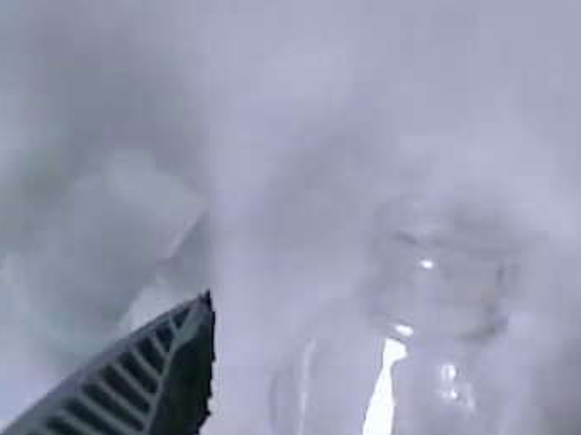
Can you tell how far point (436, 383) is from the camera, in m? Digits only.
0.133
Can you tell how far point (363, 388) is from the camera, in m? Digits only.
0.134
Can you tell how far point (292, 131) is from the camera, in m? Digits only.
0.108
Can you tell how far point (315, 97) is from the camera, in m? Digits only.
0.105
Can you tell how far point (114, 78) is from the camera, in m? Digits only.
0.103
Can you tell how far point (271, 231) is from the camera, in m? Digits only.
0.117
